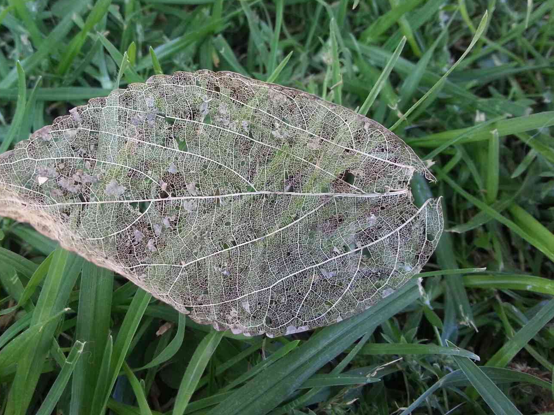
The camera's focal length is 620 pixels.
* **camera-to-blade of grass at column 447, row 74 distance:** 5 inches.
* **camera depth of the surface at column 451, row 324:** 5 inches.
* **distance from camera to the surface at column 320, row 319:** 5 inches.
